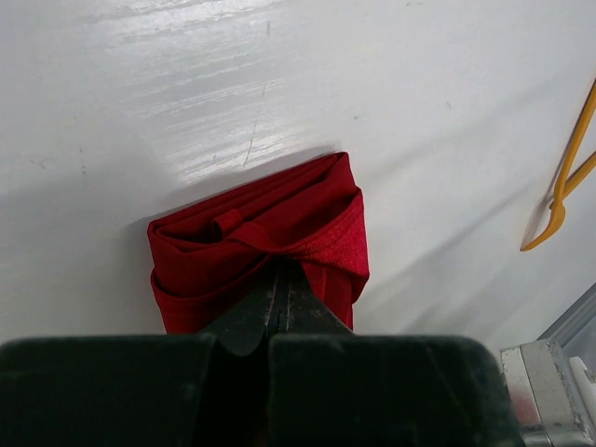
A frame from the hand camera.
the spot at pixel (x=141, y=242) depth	4.7 in
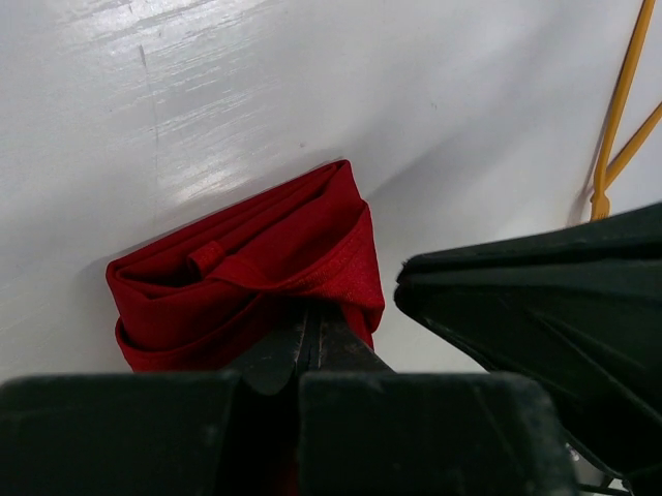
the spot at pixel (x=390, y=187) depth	6.4 in
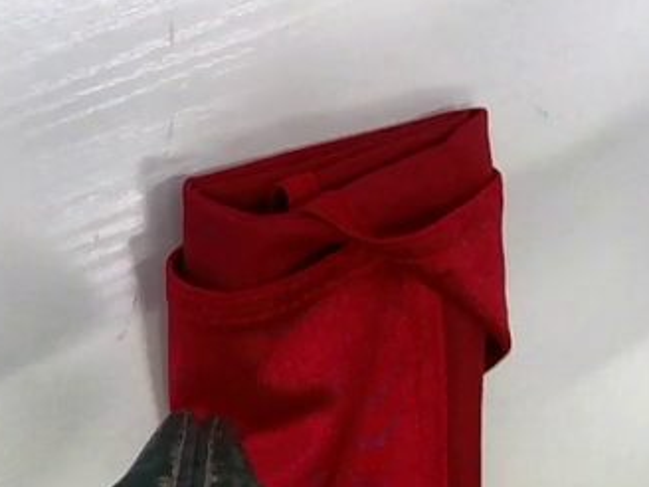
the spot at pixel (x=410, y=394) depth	8.3 in
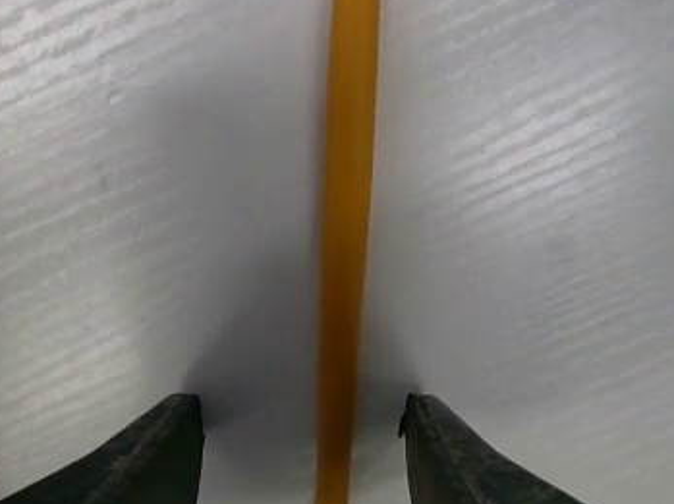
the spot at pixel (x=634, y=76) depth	5.1 in
